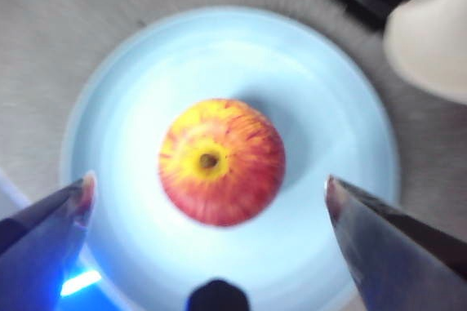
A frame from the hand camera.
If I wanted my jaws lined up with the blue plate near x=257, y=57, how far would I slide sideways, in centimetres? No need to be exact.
That's 3 cm to the right.
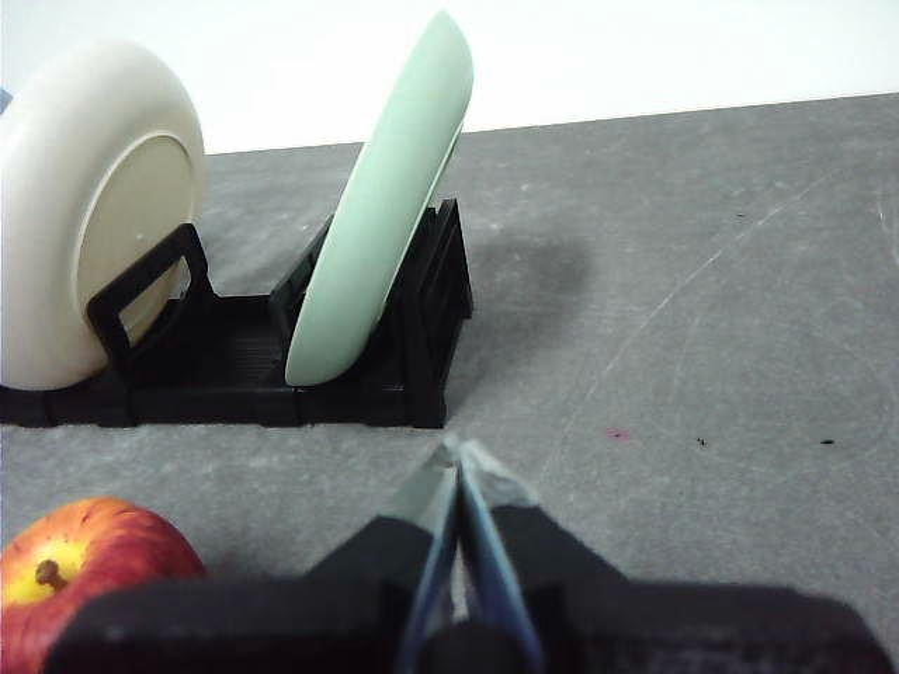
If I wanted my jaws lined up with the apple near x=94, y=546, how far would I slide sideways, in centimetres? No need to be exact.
That's 12 cm to the left.
